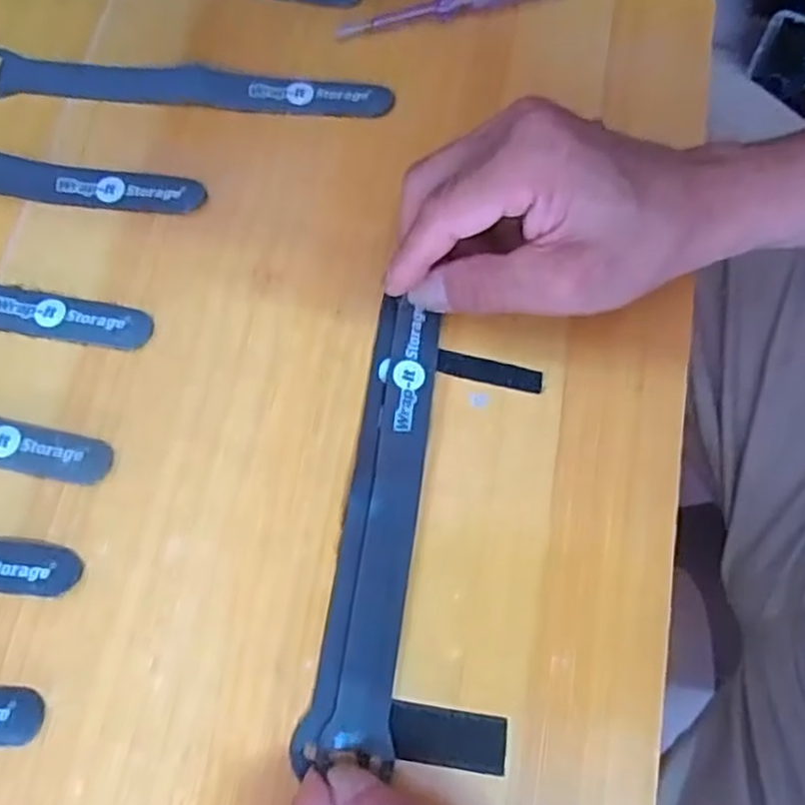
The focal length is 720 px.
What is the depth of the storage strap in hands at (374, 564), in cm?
28.0
